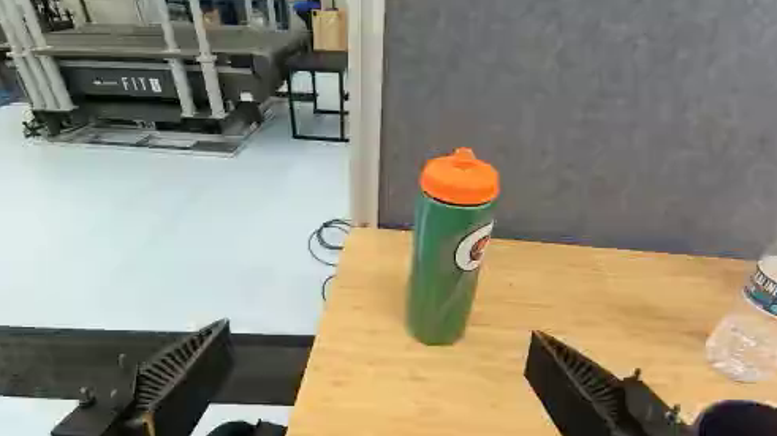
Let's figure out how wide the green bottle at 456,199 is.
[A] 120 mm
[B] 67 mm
[B] 67 mm
